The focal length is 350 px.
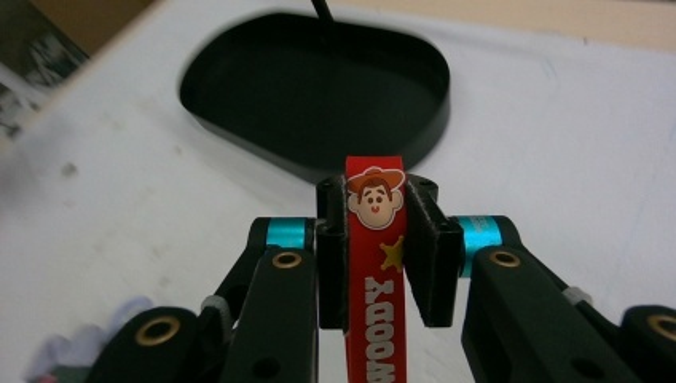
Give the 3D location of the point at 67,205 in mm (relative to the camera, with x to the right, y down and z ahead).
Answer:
(-291, 15, 371)

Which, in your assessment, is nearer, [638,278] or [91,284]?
[638,278]

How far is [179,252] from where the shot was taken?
287mm

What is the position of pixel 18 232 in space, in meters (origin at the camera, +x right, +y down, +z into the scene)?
(-0.346, 0.045, 0.373)

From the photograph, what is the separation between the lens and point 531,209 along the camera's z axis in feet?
0.718

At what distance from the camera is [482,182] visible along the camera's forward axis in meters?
0.238

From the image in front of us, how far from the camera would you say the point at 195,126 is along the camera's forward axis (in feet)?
1.211

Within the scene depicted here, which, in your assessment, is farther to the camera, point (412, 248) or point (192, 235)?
point (192, 235)

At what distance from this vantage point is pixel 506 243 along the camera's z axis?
7.7 cm

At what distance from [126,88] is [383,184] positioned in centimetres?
49.4

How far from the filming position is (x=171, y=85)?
0.430 metres

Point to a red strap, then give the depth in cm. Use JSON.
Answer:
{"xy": [375, 270], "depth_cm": 9.4}

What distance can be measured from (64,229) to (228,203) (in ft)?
0.639

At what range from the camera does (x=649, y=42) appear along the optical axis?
276mm

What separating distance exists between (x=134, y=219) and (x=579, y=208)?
0.359m

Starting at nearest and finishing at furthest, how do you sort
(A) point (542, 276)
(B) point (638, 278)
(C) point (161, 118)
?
1. (A) point (542, 276)
2. (B) point (638, 278)
3. (C) point (161, 118)

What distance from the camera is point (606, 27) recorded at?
29.6 cm

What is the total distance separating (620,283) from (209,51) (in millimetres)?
424
